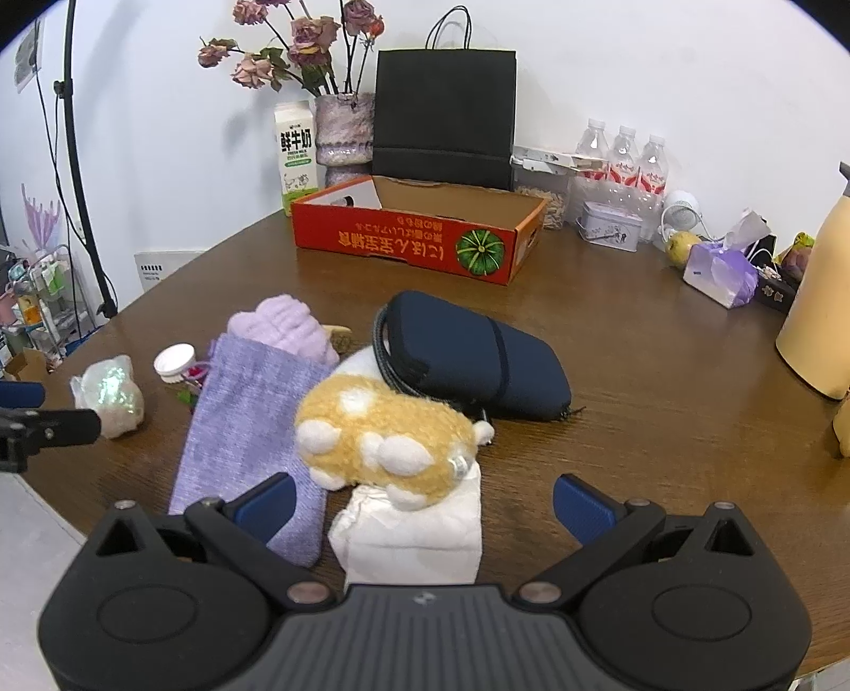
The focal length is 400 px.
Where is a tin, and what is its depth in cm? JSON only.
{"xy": [611, 232], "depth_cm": 59.3}
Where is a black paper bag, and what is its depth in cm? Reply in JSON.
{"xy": [444, 115], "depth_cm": 56.4}
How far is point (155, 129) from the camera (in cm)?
75.8
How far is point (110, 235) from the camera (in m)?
1.03
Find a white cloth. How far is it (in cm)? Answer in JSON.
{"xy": [415, 532], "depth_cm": 19.6}
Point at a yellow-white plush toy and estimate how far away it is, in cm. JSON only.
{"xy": [383, 426], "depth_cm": 19.3}
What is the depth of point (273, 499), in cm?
11.2
